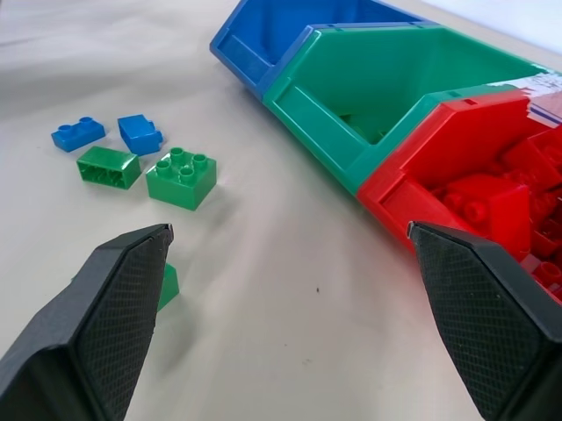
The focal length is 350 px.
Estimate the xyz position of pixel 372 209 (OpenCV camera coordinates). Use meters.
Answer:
(0.054, 0.000, 0.192)

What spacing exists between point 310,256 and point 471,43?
23.6cm

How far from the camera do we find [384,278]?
0.603 feet

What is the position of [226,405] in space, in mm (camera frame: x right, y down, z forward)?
(-19, 74, 131)

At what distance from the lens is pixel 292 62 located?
257mm

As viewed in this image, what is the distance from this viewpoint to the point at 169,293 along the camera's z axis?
0.160 m

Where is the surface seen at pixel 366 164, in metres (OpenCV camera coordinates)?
(0.052, -0.026, 0.199)

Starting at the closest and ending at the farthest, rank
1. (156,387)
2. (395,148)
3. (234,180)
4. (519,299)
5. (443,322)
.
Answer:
(519,299), (443,322), (156,387), (395,148), (234,180)

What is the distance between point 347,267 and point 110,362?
14.2 cm

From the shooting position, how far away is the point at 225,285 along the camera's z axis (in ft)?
0.565

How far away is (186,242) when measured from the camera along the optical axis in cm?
19.2

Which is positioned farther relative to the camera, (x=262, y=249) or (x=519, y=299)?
(x=262, y=249)

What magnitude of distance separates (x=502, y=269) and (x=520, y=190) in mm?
116

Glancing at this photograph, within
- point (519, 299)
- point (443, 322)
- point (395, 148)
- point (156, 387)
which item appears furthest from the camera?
point (395, 148)

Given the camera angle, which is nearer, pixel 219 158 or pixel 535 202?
pixel 535 202

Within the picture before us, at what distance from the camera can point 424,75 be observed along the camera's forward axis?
318mm

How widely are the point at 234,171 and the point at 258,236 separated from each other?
0.207 ft

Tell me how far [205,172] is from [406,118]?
120 mm

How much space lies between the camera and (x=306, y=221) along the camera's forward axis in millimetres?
212

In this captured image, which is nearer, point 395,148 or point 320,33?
point 395,148

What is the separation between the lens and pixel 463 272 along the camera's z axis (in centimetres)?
7.5

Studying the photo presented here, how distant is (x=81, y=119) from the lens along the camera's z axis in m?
0.253

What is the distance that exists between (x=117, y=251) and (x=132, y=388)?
0.095 ft
